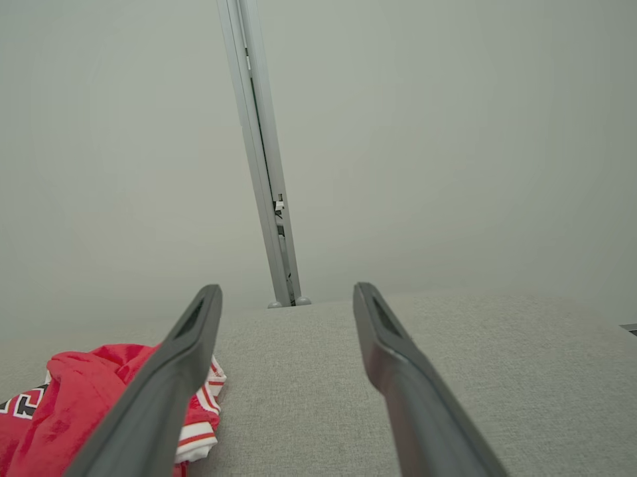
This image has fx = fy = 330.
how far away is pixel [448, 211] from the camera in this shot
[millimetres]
765 millimetres.
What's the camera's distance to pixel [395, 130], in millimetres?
716 millimetres.
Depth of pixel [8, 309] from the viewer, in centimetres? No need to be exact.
77 centimetres.
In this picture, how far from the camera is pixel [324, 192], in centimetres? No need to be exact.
75 centimetres.
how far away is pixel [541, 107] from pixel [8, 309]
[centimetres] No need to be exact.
135 centimetres.
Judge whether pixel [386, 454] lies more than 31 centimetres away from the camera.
No.
